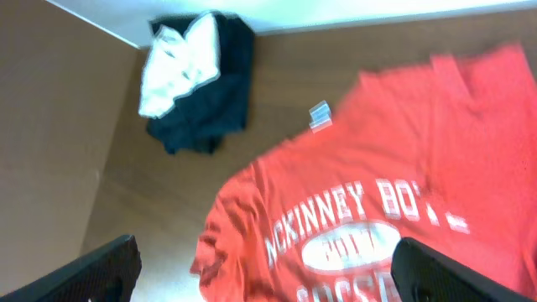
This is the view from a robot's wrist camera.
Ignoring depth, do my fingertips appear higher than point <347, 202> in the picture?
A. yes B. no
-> B
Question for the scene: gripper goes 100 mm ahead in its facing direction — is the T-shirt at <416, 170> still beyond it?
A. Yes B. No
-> A
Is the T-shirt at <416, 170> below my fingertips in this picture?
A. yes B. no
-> B
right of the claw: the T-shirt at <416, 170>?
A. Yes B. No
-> A
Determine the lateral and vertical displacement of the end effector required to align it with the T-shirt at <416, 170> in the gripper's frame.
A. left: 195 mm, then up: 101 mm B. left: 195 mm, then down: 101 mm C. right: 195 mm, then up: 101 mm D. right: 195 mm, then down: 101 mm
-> D
